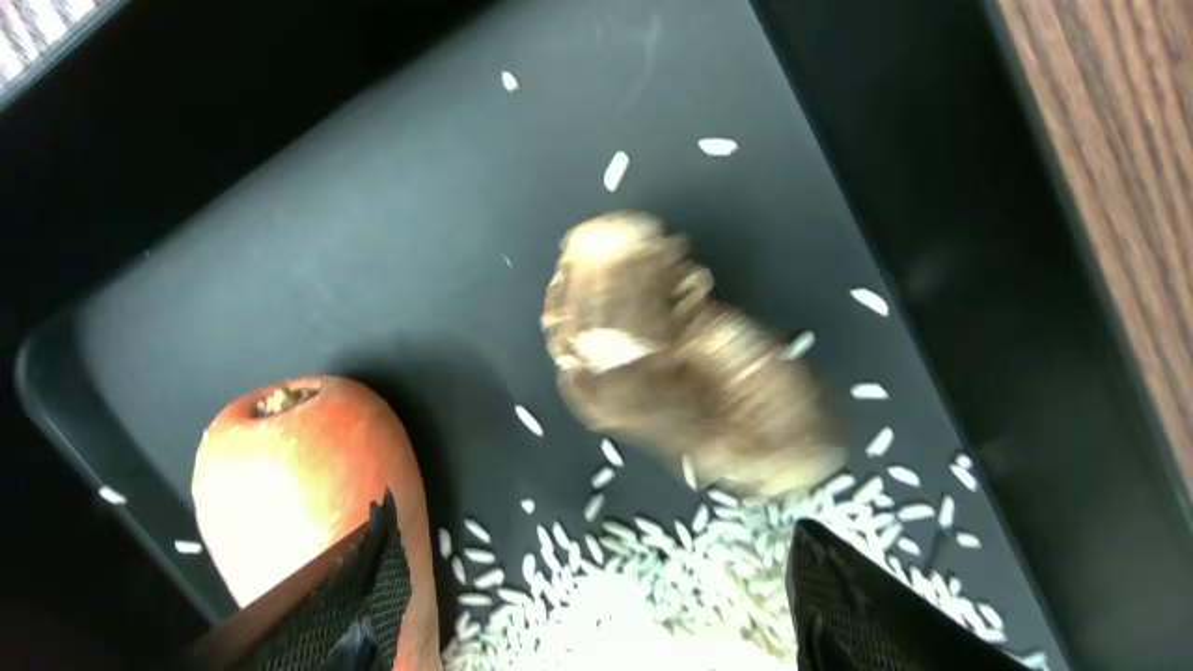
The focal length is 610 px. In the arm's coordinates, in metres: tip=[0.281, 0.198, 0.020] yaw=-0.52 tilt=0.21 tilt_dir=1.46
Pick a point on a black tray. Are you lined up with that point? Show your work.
Black tray: at (358, 269)
Going straight down, the gripper lands at: (605, 466)
Error right in the image ~ -0.048 m
Error up in the image ~ 0.039 m
Image right, in the arm's axes = (cos(yaw), sin(yaw)) = (cos(-0.52), sin(-0.52)) = (0.868, -0.497)
Image up, in the arm's axes = (-sin(yaw), cos(yaw)) = (0.497, 0.868)
Move = error right * image right + error up * image up = -0.048 * (0.868, -0.497) + 0.039 * (0.497, 0.868) = (-0.022, 0.058) m
Target = tip + move = (0.281, 0.198) + (-0.022, 0.058) = (0.259, 0.256) m
Length of the move = sqrt((-0.022)**2 + 0.058**2) = 0.062 m
Lined up (within 0.02 m)? 0.062 >= 0.02, so no
